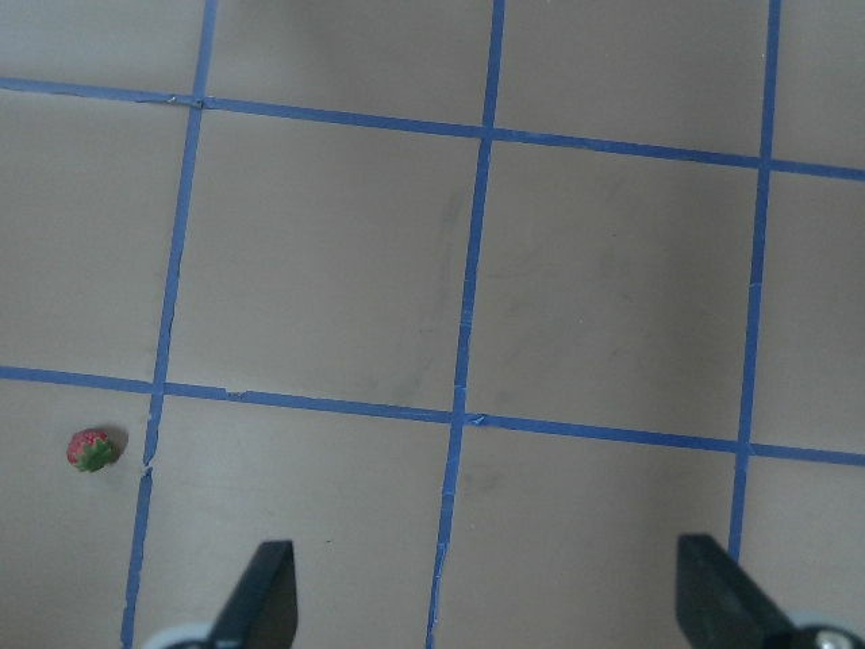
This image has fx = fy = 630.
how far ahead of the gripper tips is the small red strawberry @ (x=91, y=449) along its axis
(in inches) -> 12.1 inches more.
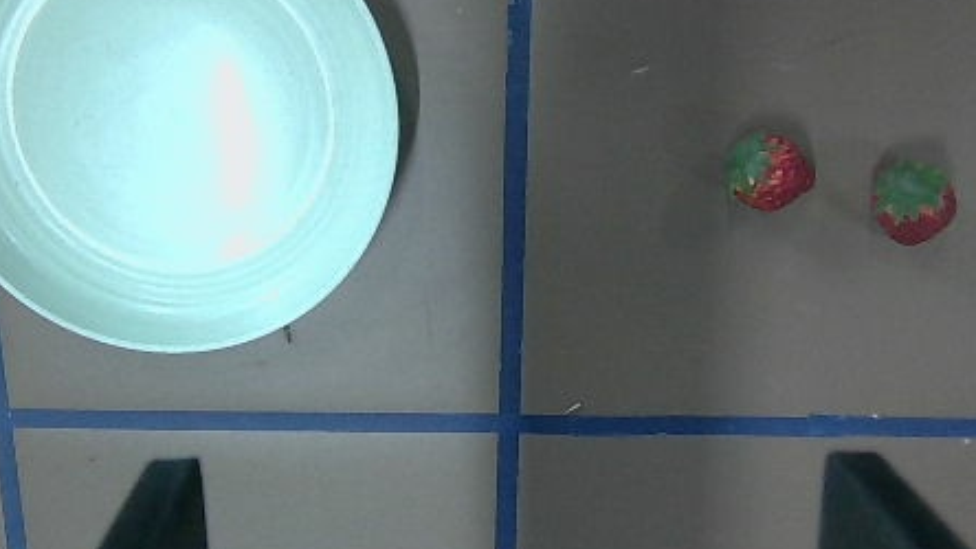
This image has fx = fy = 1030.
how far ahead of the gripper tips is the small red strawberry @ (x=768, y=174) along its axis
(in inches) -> 10.3 inches more.
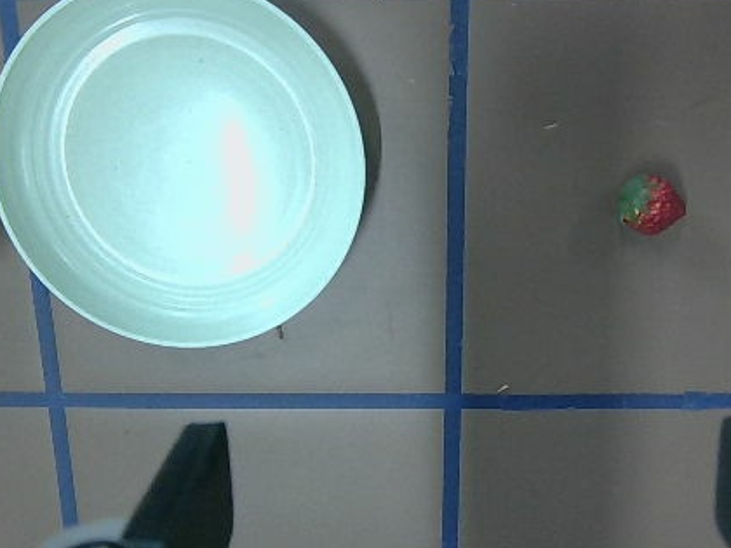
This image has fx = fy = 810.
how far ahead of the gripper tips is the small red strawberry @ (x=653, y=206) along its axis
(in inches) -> 10.7 inches more.
